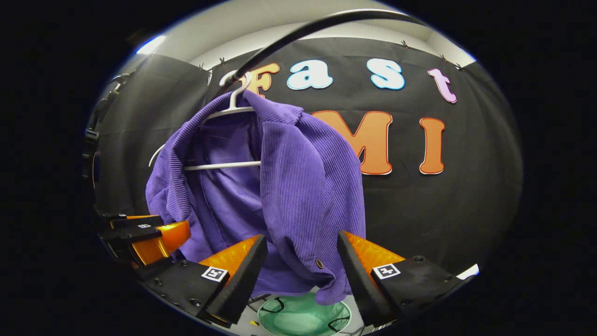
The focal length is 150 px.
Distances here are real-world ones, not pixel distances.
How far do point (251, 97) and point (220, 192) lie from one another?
0.625 feet

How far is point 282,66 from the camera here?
2.226 ft

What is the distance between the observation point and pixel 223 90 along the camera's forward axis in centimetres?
23.6

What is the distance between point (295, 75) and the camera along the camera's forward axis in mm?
666

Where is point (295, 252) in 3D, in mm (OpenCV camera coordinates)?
(-6, 127, 180)

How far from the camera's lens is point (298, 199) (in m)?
0.174

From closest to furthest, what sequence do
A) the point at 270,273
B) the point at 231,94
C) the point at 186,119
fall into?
the point at 231,94
the point at 270,273
the point at 186,119

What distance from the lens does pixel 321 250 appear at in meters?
0.240

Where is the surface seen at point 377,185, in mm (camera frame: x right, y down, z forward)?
(372, 75, 641)

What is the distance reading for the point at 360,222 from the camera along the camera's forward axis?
0.232 meters

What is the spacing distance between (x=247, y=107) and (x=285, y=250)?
25.9 centimetres

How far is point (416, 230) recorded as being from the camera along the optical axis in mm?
606

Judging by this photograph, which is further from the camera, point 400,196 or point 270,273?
point 400,196

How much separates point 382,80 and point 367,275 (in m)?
0.886

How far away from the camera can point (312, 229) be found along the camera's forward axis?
6.78 inches

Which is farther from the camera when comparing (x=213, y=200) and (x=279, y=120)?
(x=213, y=200)

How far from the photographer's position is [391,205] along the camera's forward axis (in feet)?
2.085

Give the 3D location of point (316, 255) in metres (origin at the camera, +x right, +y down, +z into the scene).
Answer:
(0.032, 0.177, 0.234)

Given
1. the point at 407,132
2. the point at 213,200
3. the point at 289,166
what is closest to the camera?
the point at 289,166

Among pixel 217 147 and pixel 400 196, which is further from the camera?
pixel 400 196

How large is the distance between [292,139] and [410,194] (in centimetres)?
73.1

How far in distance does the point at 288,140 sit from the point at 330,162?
7.7cm

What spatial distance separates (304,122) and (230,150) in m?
0.139
